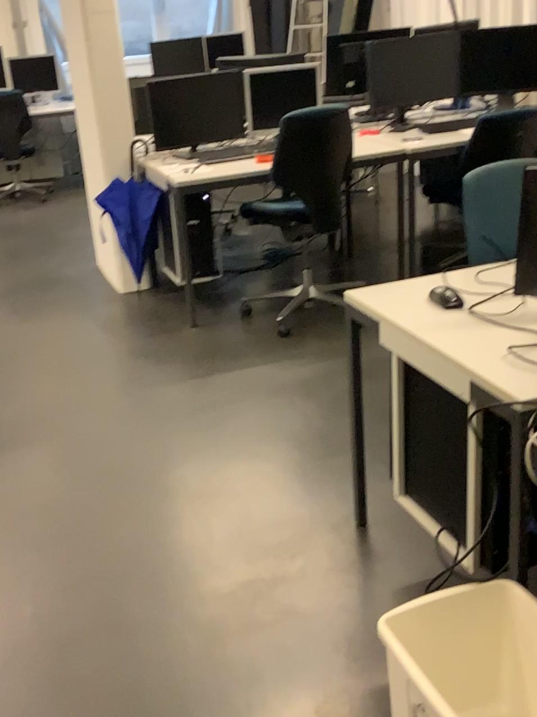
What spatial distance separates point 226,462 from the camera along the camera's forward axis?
3.09 metres

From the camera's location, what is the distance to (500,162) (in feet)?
9.41

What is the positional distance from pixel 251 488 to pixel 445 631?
1105 mm

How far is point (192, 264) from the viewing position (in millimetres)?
4505

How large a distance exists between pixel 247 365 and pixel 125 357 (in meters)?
0.59

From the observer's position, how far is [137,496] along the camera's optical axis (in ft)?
9.58

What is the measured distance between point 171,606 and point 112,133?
10.4 feet

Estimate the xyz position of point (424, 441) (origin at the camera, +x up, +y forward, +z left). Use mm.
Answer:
(-208, 2278, -393)

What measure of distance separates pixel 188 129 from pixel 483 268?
2630mm

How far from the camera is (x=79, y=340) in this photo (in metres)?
4.28

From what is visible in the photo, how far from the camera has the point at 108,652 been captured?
2238 millimetres

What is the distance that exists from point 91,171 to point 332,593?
3.19m

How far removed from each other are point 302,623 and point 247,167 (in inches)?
104

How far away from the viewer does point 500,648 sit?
1928 mm

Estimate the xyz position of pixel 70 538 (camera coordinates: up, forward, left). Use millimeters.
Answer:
(-544, 2714, 600)

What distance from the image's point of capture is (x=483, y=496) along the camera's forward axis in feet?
6.81

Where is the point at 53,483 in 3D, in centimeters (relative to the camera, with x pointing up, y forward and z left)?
(-42, 303, 73)

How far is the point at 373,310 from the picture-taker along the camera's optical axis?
2254 millimetres
